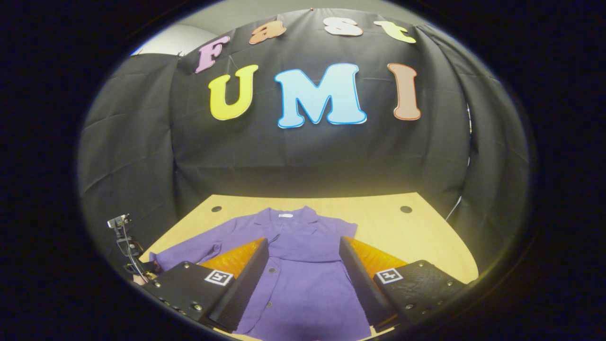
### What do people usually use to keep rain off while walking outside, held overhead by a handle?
An umbrella

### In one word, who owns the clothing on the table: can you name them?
Can't tell.

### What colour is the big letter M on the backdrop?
The letter M is blue.

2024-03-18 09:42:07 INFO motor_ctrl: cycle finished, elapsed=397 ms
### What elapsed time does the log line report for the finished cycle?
397 ms

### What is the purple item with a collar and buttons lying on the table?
It is a long-sleeved garment, such as a shirt or jacket.

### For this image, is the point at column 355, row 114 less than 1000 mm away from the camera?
yep

